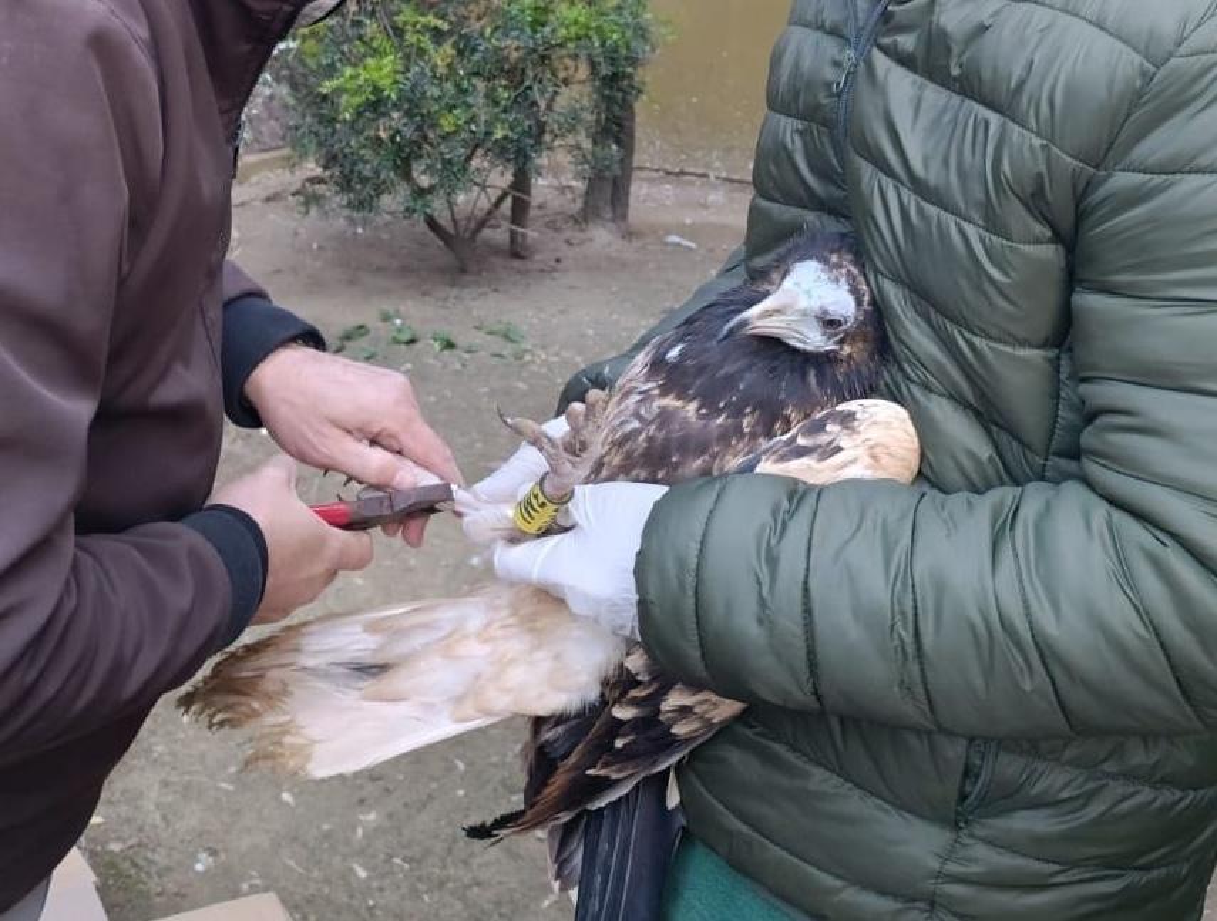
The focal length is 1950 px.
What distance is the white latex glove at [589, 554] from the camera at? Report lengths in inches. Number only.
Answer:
50.1
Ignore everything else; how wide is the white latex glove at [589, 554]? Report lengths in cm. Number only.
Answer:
10.0
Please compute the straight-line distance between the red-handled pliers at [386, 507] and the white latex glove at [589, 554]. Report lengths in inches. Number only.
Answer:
6.7
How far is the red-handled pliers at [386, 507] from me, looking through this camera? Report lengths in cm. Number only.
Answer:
136.4
